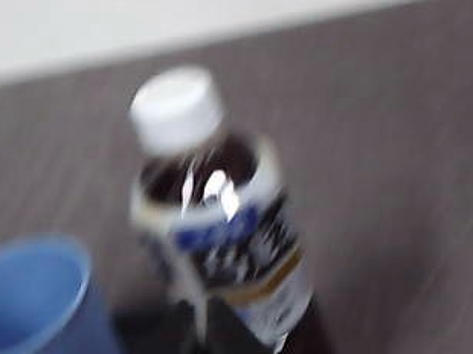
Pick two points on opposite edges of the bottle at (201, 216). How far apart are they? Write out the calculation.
Real size ≈ 5.7 cm
Endpoints: (139, 233), (286, 194)
Apparent size = sqrt((286 - 139)^2 + (233 - 194)^2) = 152 px
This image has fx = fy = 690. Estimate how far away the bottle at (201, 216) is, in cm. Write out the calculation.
Distance from the camera = focal length * real size / apparent size = 690 * 5.7 / 152 = 25.9 cm
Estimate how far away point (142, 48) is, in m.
0.813
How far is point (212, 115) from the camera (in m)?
0.245
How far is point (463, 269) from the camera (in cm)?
41.2
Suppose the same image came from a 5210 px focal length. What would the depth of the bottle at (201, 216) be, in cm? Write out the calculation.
Distance from the camera = focal length * real size / apparent size = 5210 * 5.7 / 152 = 195.4 cm
